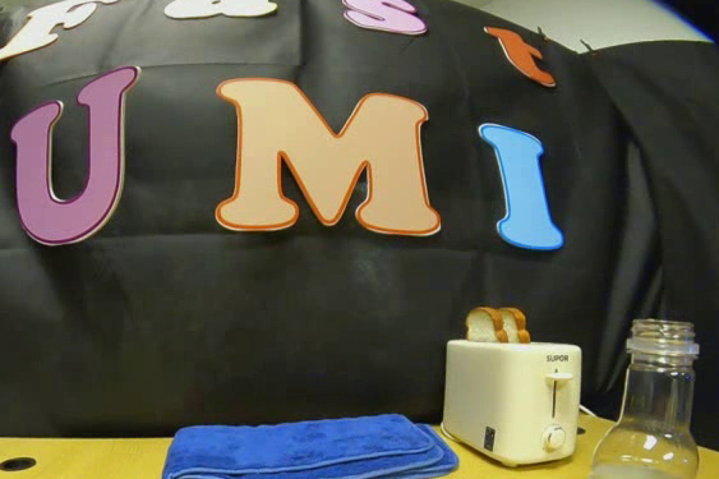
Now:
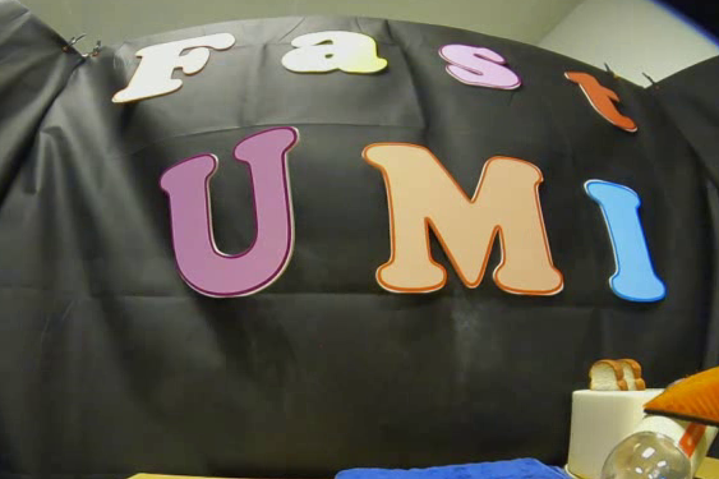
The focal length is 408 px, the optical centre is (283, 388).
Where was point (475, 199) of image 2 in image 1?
[342, 135]
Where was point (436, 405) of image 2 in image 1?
[285, 356]
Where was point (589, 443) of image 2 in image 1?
[464, 400]
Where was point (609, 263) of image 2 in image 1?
[499, 207]
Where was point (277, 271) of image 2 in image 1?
[107, 211]
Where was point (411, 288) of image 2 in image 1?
[256, 225]
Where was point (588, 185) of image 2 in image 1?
[482, 129]
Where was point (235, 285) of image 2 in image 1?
[68, 230]
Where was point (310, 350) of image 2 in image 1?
[146, 298]
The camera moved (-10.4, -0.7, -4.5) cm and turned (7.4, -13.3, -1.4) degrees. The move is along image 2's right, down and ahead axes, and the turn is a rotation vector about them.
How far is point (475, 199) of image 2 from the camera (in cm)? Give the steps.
Match in image 1: (342, 135)
Lens distortion: too large to triangulate
Depth ≈ 56.6 cm
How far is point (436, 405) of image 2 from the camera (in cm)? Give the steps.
Match in image 1: (285, 356)
Lens distortion: too large to triangulate
Depth ≈ 61.6 cm
